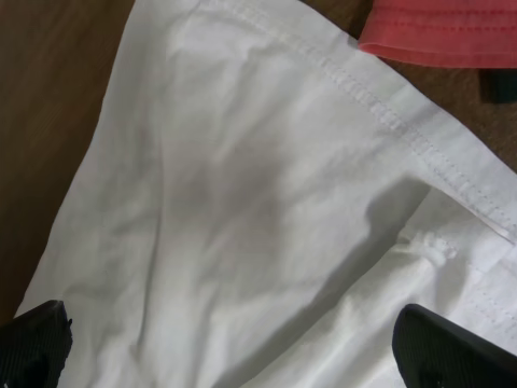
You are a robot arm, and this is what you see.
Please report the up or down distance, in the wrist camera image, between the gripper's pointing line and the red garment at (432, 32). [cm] up by 7.2
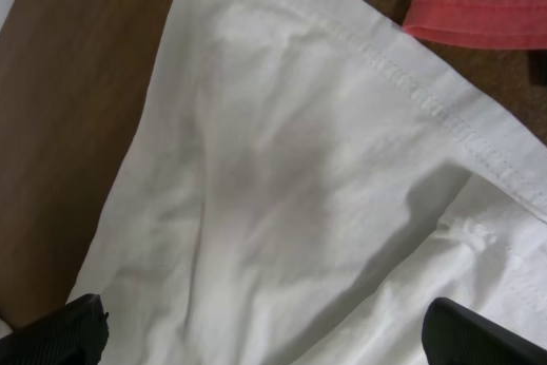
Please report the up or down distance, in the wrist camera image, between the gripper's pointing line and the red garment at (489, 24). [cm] up by 7.5
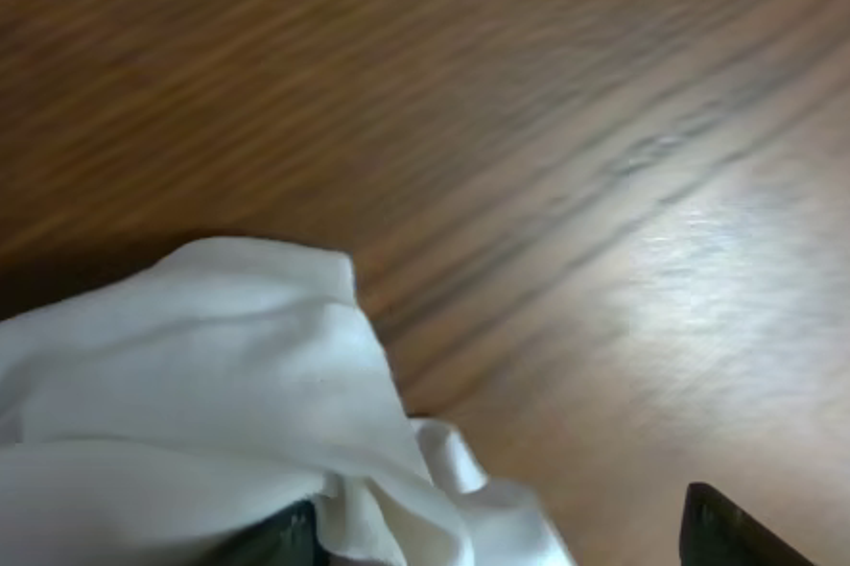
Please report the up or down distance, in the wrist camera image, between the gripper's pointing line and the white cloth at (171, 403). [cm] up by 1.9
